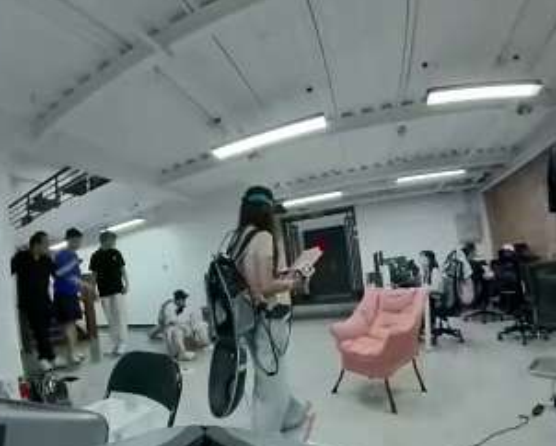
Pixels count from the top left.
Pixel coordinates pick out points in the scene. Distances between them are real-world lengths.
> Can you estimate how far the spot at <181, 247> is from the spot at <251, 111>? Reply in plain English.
My estimate is 2.95 m.
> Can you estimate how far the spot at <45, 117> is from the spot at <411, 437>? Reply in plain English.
My estimate is 3.89 m.
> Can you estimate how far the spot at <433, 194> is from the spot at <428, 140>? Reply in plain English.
My estimate is 1.87 m.
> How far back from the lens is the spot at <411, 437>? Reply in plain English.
It's roughly 1.36 m from the lens.
